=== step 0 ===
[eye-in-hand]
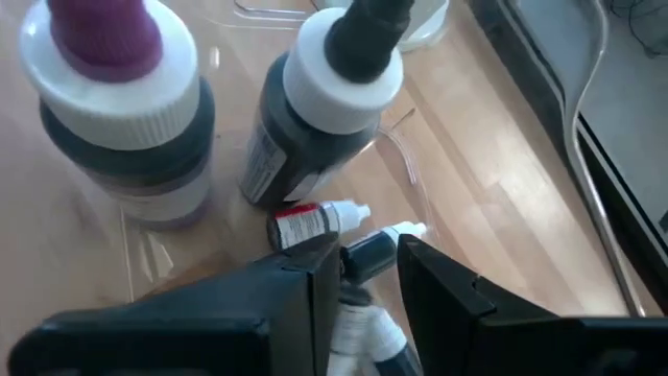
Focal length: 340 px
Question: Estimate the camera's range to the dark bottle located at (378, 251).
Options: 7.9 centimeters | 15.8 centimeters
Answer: 15.8 centimeters

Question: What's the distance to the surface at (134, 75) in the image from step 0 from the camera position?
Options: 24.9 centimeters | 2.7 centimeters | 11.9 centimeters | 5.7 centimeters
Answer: 5.7 centimeters

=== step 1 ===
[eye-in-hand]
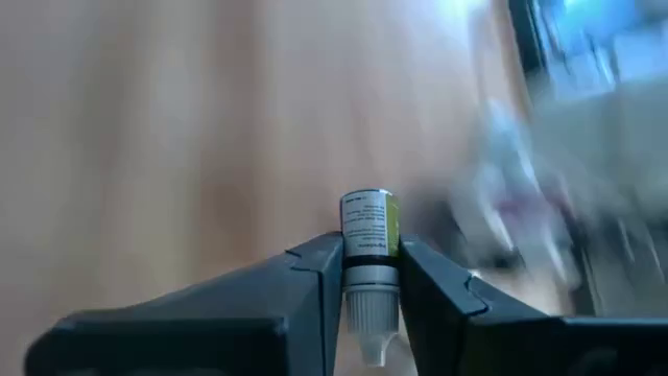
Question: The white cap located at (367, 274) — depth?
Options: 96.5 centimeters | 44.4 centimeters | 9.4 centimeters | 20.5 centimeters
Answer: 9.4 centimeters

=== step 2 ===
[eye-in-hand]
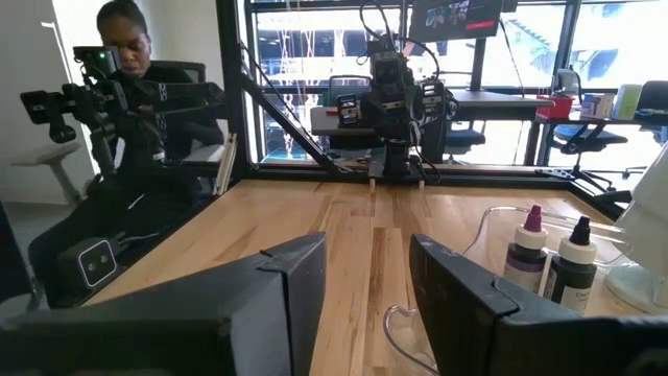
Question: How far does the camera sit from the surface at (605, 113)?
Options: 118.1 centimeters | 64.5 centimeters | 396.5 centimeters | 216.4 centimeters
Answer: 216.4 centimeters

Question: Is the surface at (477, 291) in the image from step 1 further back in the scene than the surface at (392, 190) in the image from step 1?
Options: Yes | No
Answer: No

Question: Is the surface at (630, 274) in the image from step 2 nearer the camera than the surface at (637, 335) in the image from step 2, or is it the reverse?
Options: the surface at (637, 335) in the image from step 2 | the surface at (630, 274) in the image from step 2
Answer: the surface at (637, 335) in the image from step 2

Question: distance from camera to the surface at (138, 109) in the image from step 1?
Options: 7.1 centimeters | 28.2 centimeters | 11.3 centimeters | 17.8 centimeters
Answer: 17.8 centimeters

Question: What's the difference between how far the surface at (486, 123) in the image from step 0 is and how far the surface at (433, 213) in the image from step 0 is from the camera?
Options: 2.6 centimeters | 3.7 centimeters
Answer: 3.7 centimeters

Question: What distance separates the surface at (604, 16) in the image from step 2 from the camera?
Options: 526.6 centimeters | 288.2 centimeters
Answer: 288.2 centimeters

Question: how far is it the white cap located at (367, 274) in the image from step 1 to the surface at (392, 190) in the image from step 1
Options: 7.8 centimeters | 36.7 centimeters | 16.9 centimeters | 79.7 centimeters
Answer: 16.9 centimeters

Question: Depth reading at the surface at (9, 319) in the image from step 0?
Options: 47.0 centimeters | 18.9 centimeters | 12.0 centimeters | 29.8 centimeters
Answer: 12.0 centimeters

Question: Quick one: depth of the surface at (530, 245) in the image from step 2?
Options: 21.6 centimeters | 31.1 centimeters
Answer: 31.1 centimeters

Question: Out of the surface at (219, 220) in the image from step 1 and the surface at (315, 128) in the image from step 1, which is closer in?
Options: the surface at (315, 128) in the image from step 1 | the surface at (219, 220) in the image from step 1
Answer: the surface at (219, 220) in the image from step 1

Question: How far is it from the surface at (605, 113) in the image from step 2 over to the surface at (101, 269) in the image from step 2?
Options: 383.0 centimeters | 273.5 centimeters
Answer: 273.5 centimeters

